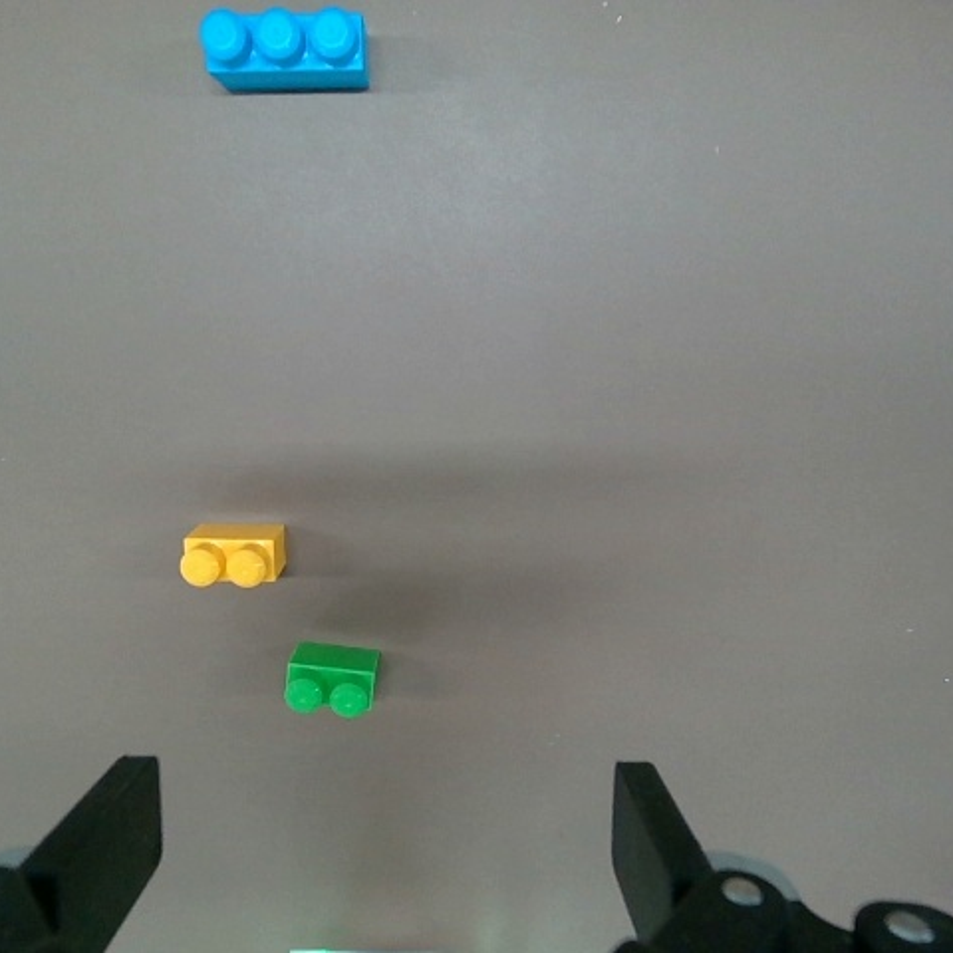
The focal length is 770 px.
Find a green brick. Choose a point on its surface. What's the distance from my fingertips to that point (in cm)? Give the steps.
Where the fingertips would meet: pixel (390, 775), depth ≈ 16.4 cm
Green brick: pixel (334, 678), depth ≈ 54.4 cm
Forward = object depth - fingertip depth = 54.4 - 16.4 = 38.0 cm
Right of the fingertips ≈ -6.4 cm
Down from the fingertips ≈ 7.4 cm
Distance = √(forward² + right² + down²) = √(38.0² + (-6.4)² + 7.4²) = 39.2 cm
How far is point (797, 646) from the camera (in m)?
0.589
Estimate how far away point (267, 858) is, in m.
0.653
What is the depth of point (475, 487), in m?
0.557
